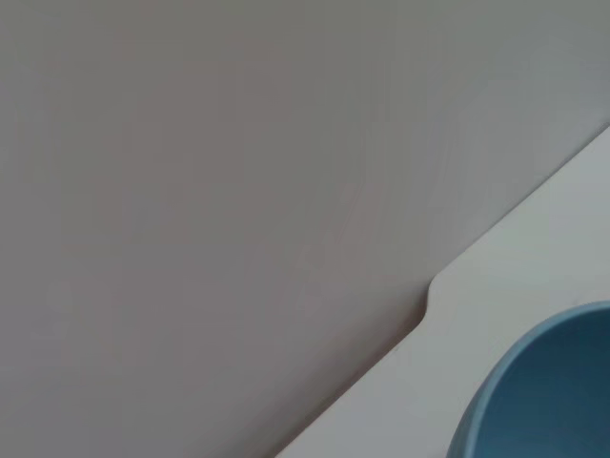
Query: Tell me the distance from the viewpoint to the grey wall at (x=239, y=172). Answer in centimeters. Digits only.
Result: 30.4
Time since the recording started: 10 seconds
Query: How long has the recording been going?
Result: 10 seconds
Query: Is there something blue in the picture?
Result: Yes, there is a blue rounded object partly in view.
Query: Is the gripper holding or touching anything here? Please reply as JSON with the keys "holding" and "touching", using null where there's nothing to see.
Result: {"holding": null, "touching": null}
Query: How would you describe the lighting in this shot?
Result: The lighting is dim and soft, with no harsh highlights.
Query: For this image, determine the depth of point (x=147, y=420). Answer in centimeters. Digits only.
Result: 31.8
